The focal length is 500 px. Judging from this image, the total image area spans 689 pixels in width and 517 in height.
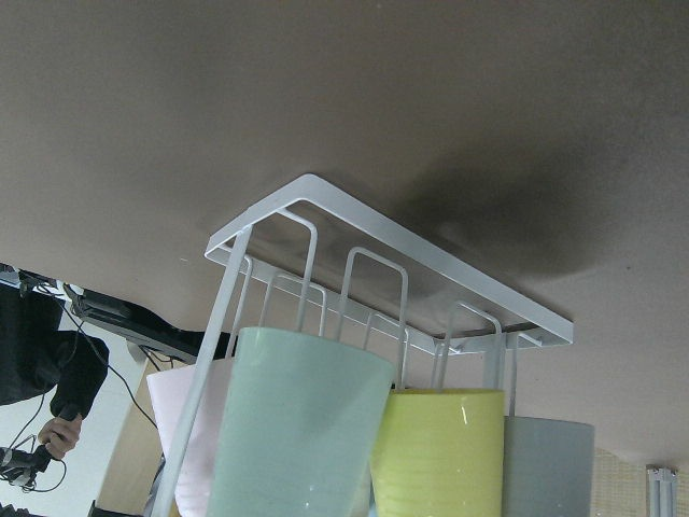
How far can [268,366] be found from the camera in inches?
8.15

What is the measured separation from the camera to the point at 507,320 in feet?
1.21

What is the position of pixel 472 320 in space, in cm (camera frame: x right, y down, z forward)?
(9.7, 4.5, 38.4)

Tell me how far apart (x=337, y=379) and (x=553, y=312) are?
0.20 metres

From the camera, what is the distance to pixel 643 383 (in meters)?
0.45

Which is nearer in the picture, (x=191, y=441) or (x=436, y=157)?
(x=436, y=157)

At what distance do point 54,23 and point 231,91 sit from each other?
0.07 meters

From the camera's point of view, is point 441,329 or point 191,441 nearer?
point 191,441

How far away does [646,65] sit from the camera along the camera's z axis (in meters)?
0.15

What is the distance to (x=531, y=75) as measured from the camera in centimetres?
16.1

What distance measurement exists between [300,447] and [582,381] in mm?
382

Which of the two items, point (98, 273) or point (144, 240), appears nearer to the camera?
point (144, 240)

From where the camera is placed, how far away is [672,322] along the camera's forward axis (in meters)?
0.31

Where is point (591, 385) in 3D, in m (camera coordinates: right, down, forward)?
(0.241, 0.121, 0.490)

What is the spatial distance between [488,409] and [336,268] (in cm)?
14.5

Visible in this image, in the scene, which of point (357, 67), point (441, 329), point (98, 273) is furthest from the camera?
point (98, 273)

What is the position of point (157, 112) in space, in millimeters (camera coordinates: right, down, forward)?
(-83, -66, 222)

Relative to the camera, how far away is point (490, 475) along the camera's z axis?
236 millimetres

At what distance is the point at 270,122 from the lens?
0.21 metres

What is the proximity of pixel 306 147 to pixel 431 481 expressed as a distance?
16.2cm

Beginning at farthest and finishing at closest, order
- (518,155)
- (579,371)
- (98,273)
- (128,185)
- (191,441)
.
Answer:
(98,273) → (579,371) → (128,185) → (191,441) → (518,155)

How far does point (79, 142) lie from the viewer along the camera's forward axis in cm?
26.1

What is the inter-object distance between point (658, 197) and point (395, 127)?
0.11 metres
